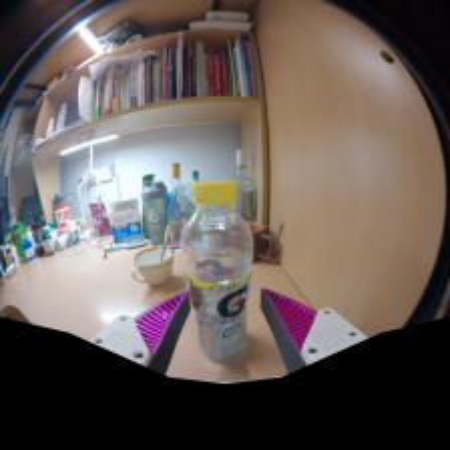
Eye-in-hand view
How far away from the viewer does the yellow cap seen at (205, 193) sit?
1: 3.9 cm
2: 2.0 cm
3: 7.6 cm
4: 14.8 cm
-> 4
From the camera, how far is the bottle seen at (215, 242)?
1: 15.0 cm
2: 3.7 cm
3: 9.4 cm
4: 5.9 cm
-> 1
Can I get the width of the bottle seen at (215, 242)?
1: 6.5 cm
2: 3.8 cm
3: 2.2 cm
-> 1
